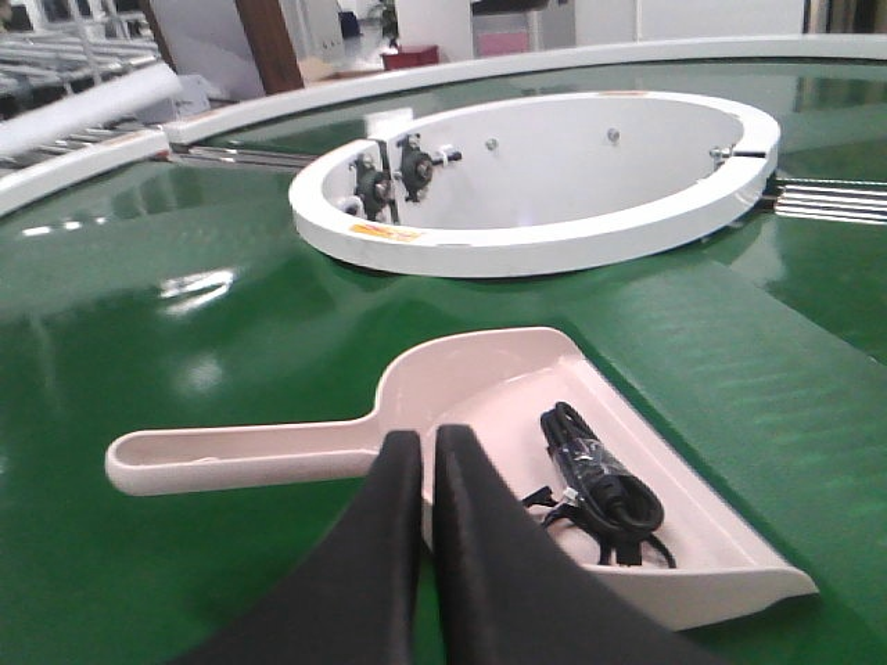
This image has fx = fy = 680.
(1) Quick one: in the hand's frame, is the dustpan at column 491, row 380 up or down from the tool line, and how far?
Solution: Down 0.149 metres
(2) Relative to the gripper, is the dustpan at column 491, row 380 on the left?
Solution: No
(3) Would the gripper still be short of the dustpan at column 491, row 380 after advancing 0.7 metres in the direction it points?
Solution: No
